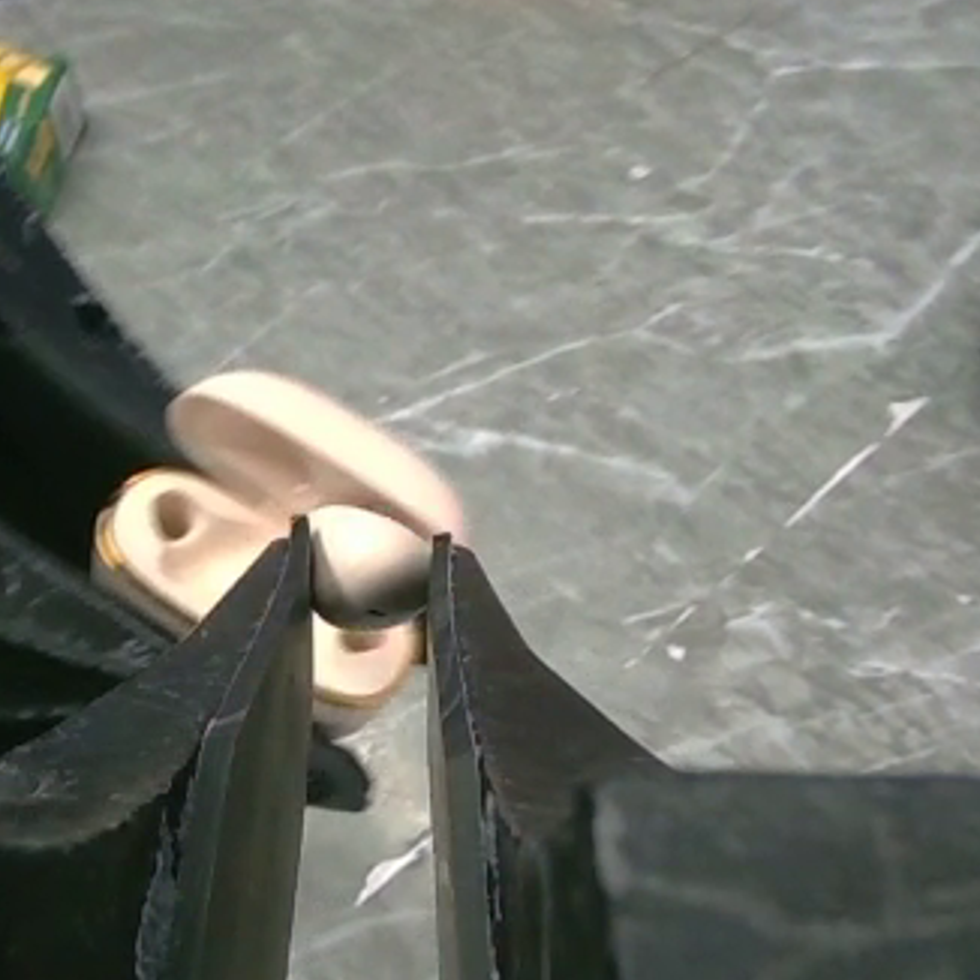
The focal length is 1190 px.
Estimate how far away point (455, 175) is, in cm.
59.6
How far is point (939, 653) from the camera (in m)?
0.46
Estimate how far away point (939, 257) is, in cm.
57.0
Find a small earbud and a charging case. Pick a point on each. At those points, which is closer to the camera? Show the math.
Small earbud: at (368, 560), depth ≈ 14.3 cm
Charging case: at (281, 449), depth ≈ 18.6 cm
Compare the depths: 14.3 < 18.6
Closer to the camera: small earbud
